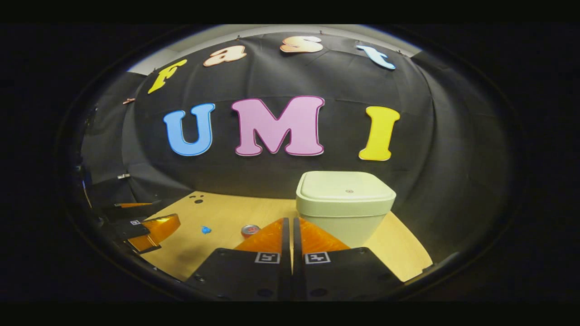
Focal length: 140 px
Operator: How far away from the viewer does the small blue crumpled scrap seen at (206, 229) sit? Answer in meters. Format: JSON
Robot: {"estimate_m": 0.432}
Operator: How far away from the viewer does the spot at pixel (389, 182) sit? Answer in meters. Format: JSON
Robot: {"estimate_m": 0.587}
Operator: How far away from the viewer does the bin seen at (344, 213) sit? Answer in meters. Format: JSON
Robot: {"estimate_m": 0.237}
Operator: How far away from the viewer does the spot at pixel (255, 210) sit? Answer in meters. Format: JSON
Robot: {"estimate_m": 0.642}
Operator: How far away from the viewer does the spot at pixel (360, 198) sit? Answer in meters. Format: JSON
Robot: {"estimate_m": 0.228}
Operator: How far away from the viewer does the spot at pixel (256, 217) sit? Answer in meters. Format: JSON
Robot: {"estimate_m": 0.589}
